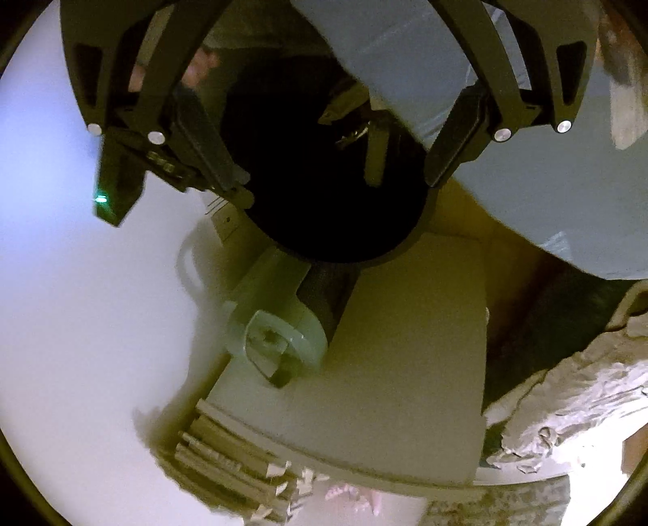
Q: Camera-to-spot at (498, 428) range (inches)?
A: The estimated depth of the spot at (498, 428) from the camera is 27.2 inches.
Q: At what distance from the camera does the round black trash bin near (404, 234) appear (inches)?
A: The distance between the lens and the round black trash bin near (404, 234) is 10.6 inches.
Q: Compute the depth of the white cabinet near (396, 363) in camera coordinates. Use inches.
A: As far as I can tell, the white cabinet near (396, 363) is 18.4 inches from the camera.
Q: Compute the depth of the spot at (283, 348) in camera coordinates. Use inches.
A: Relative to the camera, the spot at (283, 348) sits at a depth of 14.7 inches.
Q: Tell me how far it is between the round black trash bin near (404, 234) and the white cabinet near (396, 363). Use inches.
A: The 3D distance between the round black trash bin near (404, 234) and the white cabinet near (396, 363) comes to 12.7 inches.
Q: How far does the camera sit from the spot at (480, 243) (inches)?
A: Seen from the camera, the spot at (480, 243) lies at a depth of 28.4 inches.
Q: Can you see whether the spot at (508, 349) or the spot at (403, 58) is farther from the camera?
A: Given the spot at (508, 349) and the spot at (403, 58), the farther one from the lens is the spot at (508, 349).
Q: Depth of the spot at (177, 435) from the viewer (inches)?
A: The photo places the spot at (177, 435) at a depth of 15.2 inches.
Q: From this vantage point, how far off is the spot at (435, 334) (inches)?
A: The estimated depth of the spot at (435, 334) from the camera is 19.9 inches.
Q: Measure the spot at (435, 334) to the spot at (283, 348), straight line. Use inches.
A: The straight-line distance between the spot at (435, 334) and the spot at (283, 348) is 13.4 inches.
